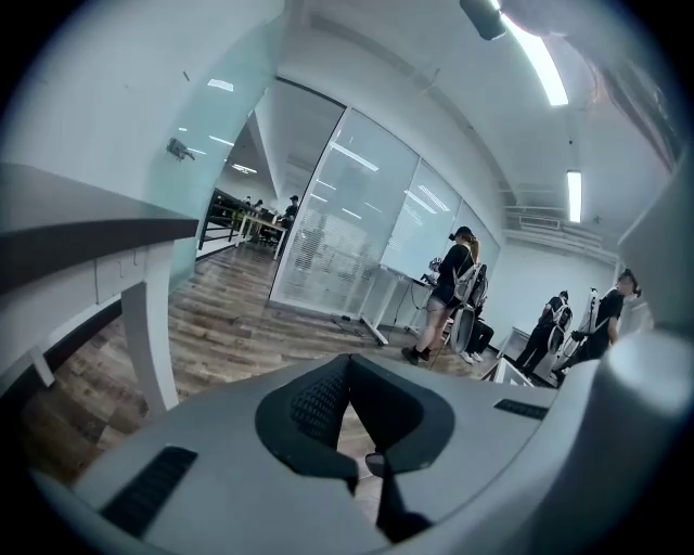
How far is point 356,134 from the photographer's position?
5.451ft

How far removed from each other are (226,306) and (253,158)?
4.164 metres

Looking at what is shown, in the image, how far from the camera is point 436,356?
2091 mm

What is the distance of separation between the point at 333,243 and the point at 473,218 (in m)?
3.048

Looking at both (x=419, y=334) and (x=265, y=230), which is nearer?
(x=419, y=334)

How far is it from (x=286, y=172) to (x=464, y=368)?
5.511m

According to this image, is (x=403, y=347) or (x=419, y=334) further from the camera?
(x=419, y=334)

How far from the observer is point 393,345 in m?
2.006

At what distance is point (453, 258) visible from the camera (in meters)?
1.662

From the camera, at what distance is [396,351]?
1862 millimetres

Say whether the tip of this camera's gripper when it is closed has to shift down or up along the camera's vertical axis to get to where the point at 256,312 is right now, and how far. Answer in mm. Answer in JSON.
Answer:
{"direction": "down", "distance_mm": 305}

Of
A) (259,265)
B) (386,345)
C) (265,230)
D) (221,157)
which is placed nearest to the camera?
(221,157)

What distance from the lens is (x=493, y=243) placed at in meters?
3.518

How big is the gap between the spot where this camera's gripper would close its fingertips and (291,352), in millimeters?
1267

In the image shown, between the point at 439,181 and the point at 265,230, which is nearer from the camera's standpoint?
the point at 439,181

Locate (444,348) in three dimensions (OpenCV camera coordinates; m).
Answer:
(1.643, 1.278, 2.535)

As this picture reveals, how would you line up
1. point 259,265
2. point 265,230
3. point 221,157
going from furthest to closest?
point 265,230 → point 259,265 → point 221,157

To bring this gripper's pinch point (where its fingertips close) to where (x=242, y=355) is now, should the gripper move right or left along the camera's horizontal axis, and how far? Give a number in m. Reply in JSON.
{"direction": "left", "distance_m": 0.726}

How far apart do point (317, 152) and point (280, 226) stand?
2053 mm

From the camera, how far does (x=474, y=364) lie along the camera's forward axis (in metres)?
2.308

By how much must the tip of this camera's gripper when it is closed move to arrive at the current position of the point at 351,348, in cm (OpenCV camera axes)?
(0.3, 68.5, 148.3)

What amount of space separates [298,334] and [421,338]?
4.497 ft

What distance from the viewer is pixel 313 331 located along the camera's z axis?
1.606 metres

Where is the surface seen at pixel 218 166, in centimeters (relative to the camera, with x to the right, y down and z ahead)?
(-132.6, -110.5, 119.5)

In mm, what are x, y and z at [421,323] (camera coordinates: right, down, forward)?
(1374, 926, 2995)

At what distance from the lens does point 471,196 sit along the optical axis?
2709 millimetres

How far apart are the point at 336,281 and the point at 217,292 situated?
1.392 m
